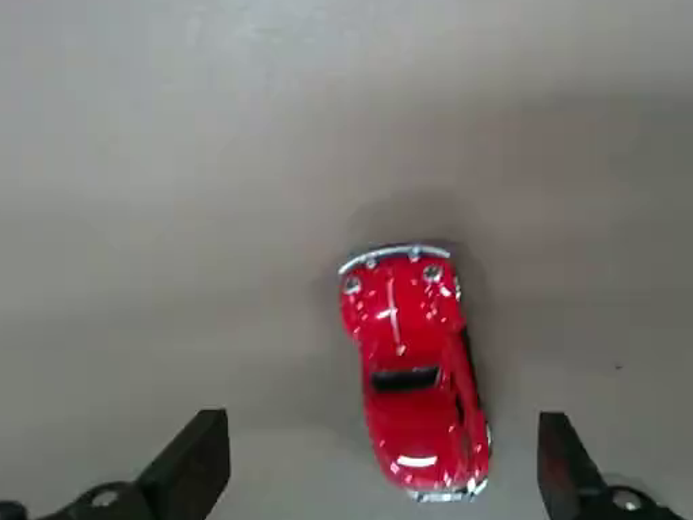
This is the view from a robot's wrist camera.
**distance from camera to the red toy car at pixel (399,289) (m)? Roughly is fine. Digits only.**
0.19

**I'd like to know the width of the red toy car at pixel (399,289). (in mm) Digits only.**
42

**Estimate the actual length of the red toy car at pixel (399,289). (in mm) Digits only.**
107

